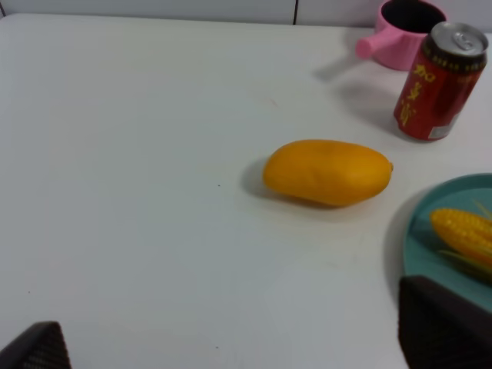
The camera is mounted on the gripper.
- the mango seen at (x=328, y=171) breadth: 6.7 centimetres.
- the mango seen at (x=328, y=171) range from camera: 43.8 centimetres.
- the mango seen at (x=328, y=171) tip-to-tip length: 12.0 centimetres.
